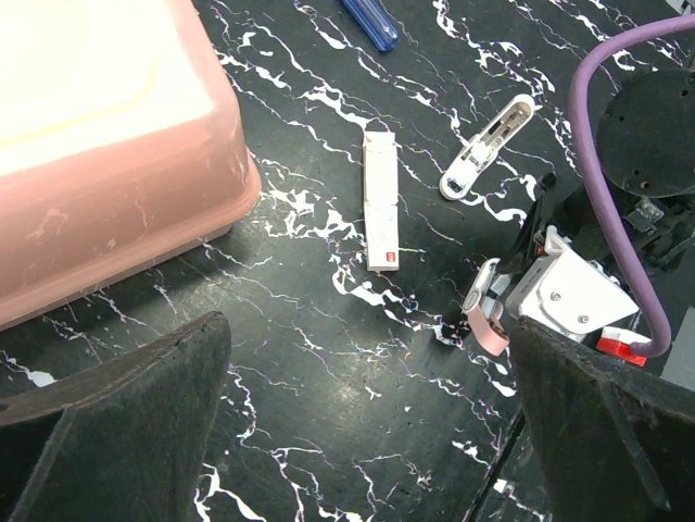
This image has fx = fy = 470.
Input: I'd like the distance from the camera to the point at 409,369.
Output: That's 41.1cm.
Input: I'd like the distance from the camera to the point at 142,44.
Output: That's 18.4cm.
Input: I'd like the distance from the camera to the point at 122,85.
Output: That's 17.9cm.
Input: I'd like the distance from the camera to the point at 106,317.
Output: That's 36.2cm.
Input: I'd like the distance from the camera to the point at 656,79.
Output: That's 21.0cm.
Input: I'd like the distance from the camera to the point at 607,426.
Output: That's 8.4cm.
